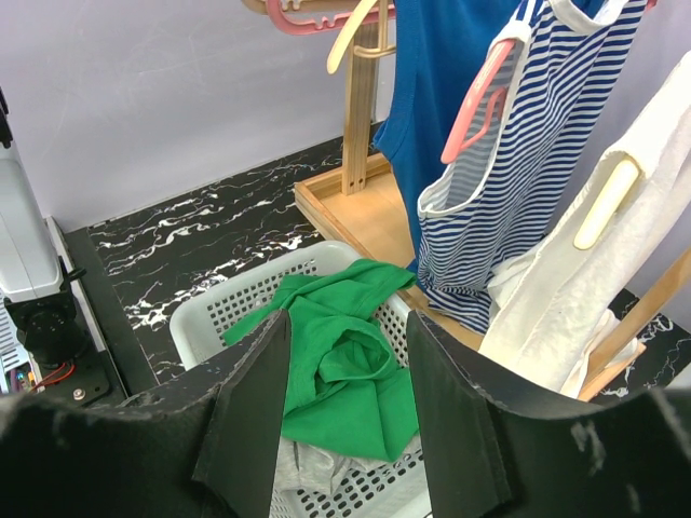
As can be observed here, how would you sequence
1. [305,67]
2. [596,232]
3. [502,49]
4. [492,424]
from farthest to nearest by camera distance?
[305,67], [502,49], [596,232], [492,424]

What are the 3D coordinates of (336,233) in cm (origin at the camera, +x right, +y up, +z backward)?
(-2.3, 5.2, -74.0)

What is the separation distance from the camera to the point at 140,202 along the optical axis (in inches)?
32.58

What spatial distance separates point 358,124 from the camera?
28.95 inches

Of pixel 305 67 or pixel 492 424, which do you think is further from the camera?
pixel 305 67

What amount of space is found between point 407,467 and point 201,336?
0.303 m

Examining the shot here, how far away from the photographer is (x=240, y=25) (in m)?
0.757

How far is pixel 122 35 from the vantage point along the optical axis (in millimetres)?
660

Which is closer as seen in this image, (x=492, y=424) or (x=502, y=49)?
(x=492, y=424)

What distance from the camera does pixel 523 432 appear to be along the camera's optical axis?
4.9 centimetres

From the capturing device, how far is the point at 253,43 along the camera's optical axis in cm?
79.2

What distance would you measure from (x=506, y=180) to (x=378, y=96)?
2.465 ft

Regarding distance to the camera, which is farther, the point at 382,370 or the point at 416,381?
the point at 382,370

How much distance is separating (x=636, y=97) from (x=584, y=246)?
48.4 cm

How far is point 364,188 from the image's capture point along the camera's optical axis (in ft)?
2.796

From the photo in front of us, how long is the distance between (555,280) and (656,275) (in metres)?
0.493

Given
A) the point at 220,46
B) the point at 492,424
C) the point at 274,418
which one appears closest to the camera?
the point at 492,424

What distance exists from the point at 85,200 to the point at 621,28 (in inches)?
33.38

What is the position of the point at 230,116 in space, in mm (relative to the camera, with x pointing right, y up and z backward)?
(-243, 301, -857)

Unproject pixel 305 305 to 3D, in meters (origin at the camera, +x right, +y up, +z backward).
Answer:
(-0.056, -0.052, -0.526)

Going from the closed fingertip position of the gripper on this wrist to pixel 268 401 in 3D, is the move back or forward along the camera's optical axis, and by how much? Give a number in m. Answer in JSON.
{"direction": "back", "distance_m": 0.040}

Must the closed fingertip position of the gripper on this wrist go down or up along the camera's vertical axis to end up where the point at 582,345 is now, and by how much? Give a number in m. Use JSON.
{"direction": "down", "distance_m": 0.044}

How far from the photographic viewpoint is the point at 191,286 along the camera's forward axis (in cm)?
68.2

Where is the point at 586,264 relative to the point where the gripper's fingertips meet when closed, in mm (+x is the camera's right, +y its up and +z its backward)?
(163, 19, -136)

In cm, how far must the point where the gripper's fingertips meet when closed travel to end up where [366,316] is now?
38.3

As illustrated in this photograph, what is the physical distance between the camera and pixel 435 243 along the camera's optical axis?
0.403 m

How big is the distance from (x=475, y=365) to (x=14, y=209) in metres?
0.489
